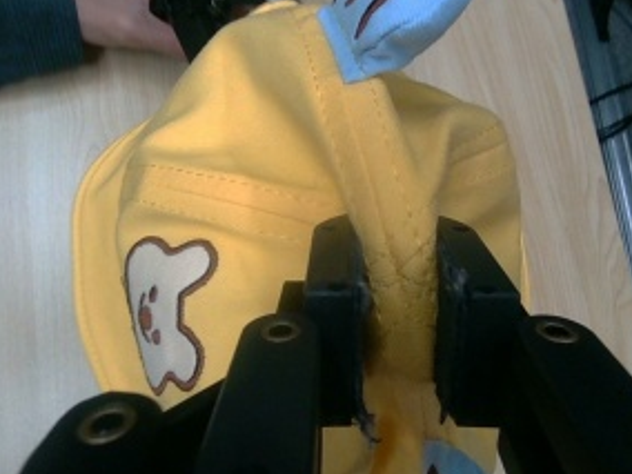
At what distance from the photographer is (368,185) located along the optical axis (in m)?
0.094

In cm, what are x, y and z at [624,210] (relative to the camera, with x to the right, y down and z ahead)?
(80.5, -7.0, 121.5)

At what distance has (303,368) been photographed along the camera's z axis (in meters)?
0.065

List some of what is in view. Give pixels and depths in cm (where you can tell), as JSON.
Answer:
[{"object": "blue ear", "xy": [406, 5], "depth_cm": 8.7}, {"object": "hat", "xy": [317, 170]}]

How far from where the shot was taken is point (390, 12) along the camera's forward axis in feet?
0.288

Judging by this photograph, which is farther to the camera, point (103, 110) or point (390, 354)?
point (103, 110)

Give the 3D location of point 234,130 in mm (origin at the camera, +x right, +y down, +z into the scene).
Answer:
(-20, -26, 120)

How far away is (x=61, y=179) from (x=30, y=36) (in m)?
0.100

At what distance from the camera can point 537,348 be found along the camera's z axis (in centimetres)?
6.7

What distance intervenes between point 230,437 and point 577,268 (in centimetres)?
47.2

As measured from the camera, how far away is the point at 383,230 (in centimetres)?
9.4

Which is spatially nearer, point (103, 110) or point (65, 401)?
point (65, 401)

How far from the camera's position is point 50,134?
378mm

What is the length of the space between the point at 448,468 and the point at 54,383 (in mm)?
335

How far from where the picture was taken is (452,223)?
10.6 cm

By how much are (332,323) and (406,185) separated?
32 mm

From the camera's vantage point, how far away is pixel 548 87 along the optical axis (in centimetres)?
47.7

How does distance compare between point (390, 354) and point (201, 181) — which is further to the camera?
point (201, 181)
